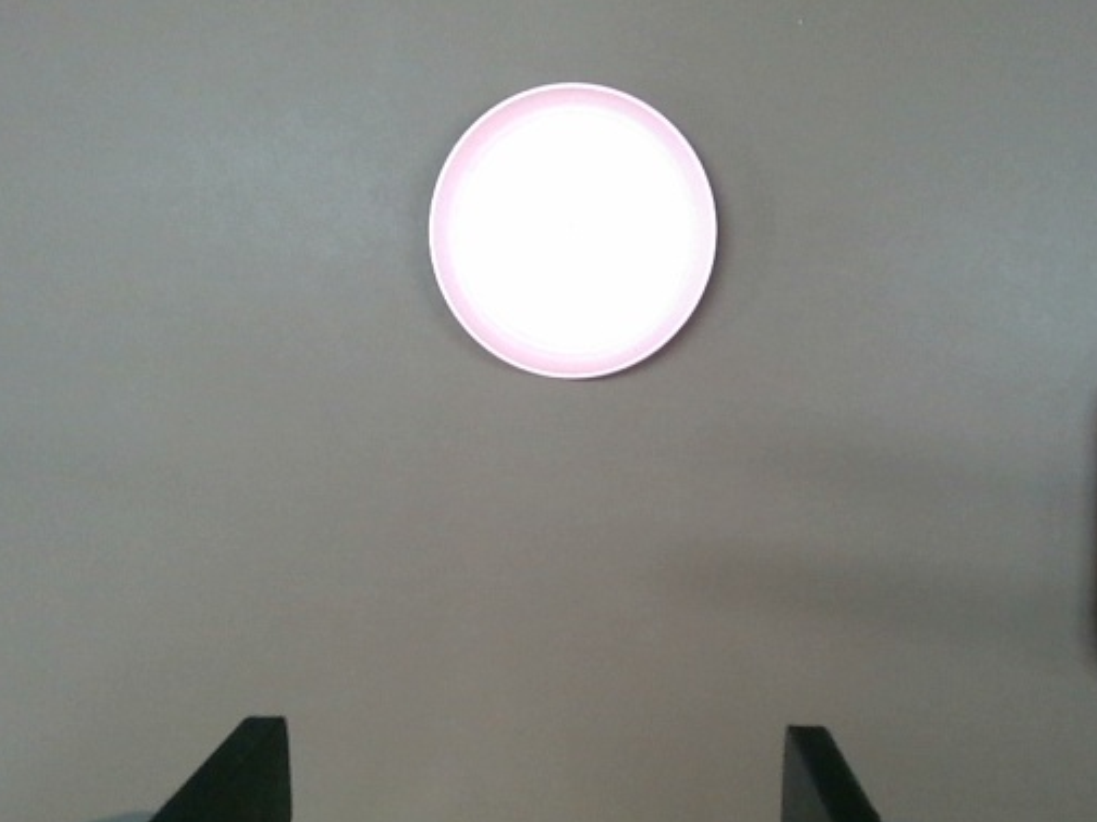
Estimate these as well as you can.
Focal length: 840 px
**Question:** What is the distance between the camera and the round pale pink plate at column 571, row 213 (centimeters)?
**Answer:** It's about 59.6 centimeters away.

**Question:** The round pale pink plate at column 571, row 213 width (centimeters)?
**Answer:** Roughly 19.7 centimeters.

